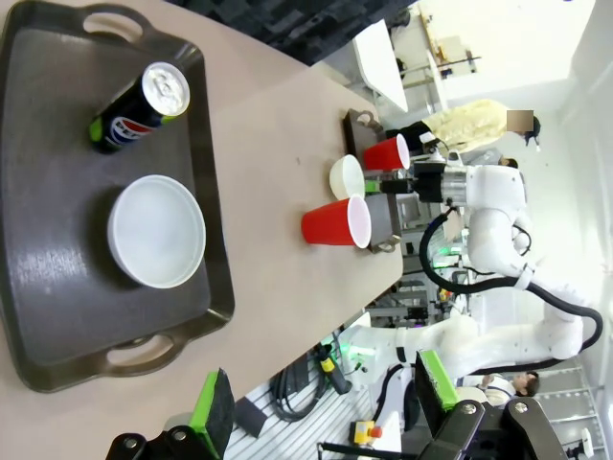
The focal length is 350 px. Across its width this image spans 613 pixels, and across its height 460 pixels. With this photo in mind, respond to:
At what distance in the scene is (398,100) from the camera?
1737 mm

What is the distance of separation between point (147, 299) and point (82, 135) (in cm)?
20.0

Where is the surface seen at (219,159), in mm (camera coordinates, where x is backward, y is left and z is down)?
(-508, 120, -118)

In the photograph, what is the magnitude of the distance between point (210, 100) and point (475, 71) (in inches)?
169.49

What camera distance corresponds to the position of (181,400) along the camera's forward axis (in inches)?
16.11

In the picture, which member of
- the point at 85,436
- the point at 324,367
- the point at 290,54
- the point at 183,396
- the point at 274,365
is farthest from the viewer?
the point at 324,367

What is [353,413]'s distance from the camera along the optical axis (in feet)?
3.500

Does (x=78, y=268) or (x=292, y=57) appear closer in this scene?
(x=78, y=268)

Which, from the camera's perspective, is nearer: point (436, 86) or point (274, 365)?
point (274, 365)

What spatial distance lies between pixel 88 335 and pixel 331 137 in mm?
732

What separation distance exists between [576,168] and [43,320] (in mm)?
5009

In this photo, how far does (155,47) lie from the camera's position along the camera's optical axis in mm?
390

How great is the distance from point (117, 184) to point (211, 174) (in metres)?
0.134

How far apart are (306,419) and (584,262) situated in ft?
14.523

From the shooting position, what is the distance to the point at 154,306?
0.385 meters

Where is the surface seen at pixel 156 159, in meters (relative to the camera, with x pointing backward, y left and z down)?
(-0.406, 0.179, -0.098)

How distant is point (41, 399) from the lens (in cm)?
24.6

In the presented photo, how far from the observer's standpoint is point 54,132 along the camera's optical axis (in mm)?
281

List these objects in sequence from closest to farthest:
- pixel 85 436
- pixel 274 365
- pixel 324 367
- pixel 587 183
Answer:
pixel 85 436 → pixel 274 365 → pixel 324 367 → pixel 587 183

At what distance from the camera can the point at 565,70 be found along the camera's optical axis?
3.002 metres

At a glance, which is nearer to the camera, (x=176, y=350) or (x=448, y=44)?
(x=176, y=350)

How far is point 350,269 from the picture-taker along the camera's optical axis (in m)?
0.859

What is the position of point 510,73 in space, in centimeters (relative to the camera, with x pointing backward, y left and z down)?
(-340.8, -261.4, -203.2)
